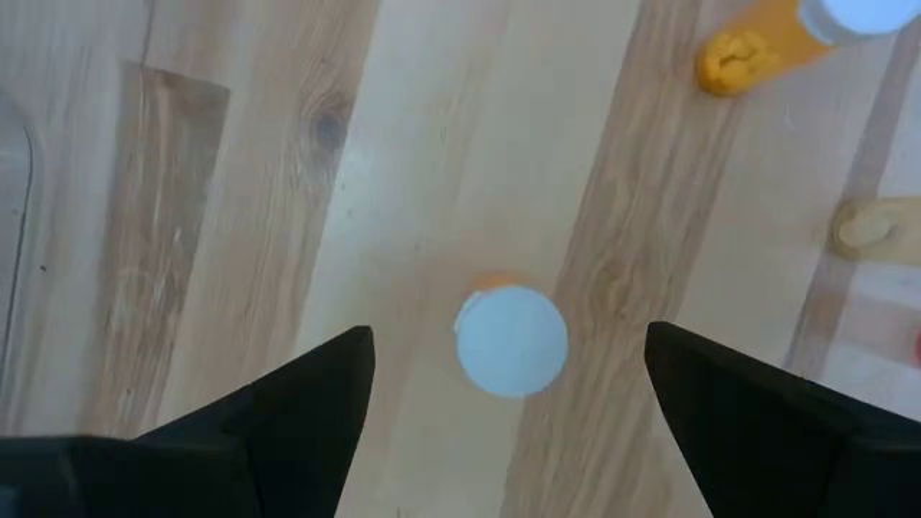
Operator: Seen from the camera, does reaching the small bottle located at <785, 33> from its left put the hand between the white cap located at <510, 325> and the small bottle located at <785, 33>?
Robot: yes
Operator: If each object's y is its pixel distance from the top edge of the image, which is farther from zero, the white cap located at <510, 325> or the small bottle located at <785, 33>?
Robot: the white cap
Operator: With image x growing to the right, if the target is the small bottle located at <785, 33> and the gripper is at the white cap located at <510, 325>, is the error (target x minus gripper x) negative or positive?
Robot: positive
